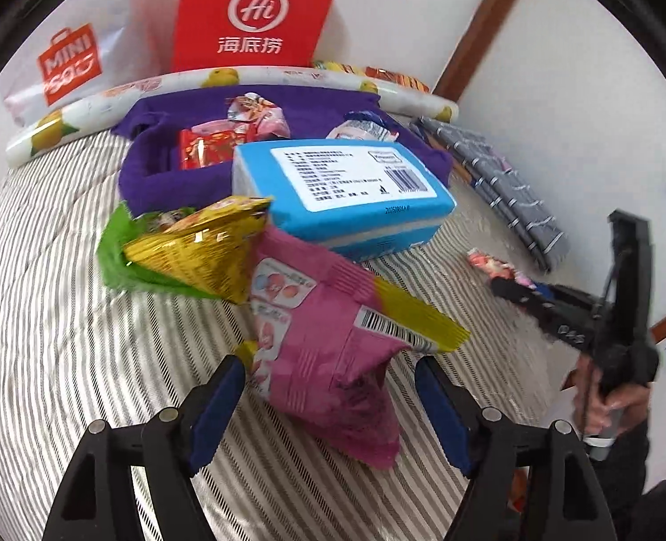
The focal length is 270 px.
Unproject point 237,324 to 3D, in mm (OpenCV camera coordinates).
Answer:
(-56, 32, 151)

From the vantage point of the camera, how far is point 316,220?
0.465 ft

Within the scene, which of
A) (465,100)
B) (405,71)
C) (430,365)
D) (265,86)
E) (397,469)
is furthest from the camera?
(465,100)

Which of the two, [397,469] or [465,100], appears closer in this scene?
[397,469]

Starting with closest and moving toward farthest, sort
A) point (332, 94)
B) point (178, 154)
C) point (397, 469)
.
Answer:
1. point (397, 469)
2. point (178, 154)
3. point (332, 94)

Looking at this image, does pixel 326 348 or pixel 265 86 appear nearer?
pixel 326 348

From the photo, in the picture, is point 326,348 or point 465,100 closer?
point 326,348

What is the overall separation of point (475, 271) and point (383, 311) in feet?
0.623

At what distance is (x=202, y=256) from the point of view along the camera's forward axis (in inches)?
4.28

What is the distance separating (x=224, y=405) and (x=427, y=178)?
0.688 feet

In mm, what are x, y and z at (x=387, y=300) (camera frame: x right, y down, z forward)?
(22, 12, 107)

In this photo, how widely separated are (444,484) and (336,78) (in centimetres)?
50.6

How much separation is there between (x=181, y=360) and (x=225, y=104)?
316 millimetres

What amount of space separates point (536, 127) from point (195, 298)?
2.512 ft

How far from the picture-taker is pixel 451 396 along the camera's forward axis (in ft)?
0.256

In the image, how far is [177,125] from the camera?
0.245 m

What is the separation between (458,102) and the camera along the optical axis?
0.630 meters

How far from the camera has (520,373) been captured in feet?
0.643

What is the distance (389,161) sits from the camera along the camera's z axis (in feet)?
0.655

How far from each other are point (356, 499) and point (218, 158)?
0.253m

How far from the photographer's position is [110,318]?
0.126 m

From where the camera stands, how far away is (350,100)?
1.212ft

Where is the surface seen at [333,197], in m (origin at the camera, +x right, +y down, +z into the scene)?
(0.000, -0.042, 0.152)
